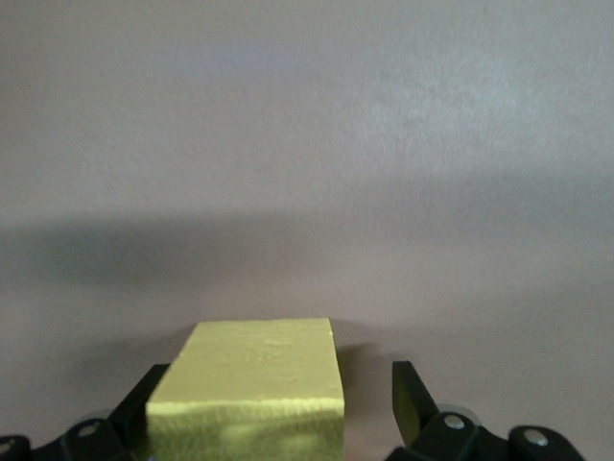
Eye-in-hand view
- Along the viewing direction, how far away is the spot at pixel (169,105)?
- About 154 millimetres.
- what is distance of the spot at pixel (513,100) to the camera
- About 157 millimetres.
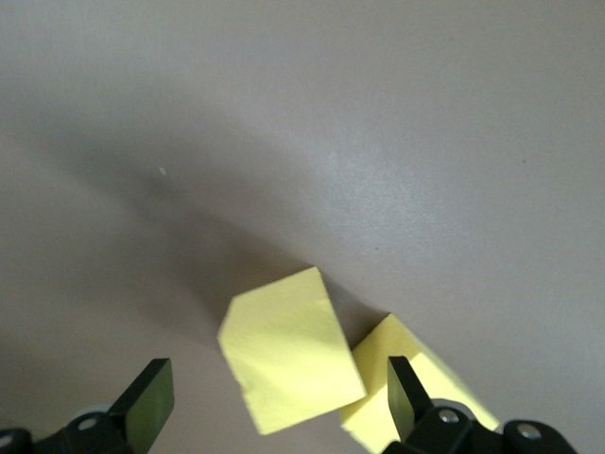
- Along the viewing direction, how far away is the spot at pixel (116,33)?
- About 211 millimetres.
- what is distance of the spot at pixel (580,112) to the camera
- About 232 millimetres.
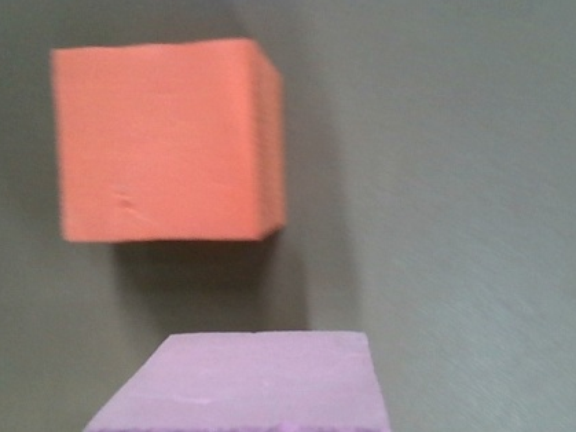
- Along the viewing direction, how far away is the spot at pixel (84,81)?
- About 165 millimetres.
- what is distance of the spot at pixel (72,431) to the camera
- About 235 millimetres.
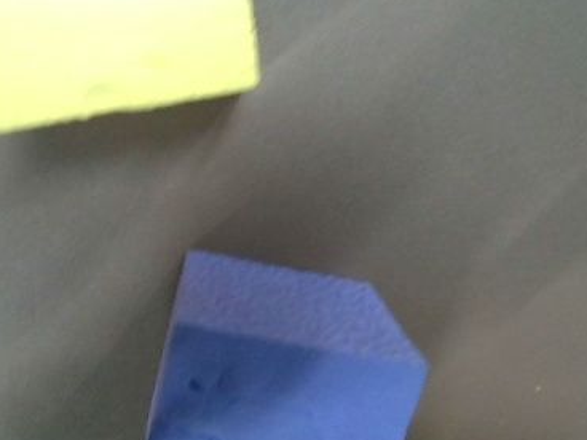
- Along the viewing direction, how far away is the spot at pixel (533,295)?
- About 202 millimetres.
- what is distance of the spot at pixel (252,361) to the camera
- About 130 millimetres.
